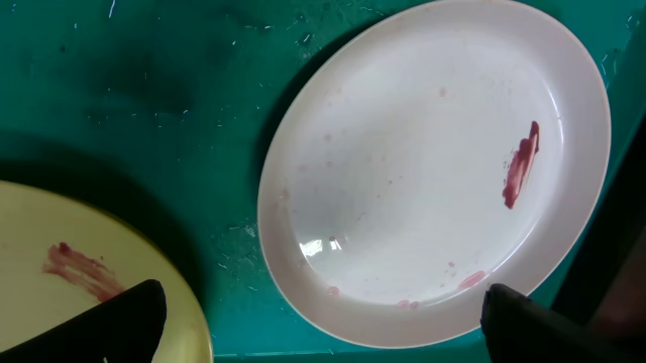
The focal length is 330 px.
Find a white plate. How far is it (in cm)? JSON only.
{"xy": [424, 160], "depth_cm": 17.1}
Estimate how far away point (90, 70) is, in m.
0.129
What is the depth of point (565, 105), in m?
0.170
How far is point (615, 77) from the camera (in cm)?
17.6
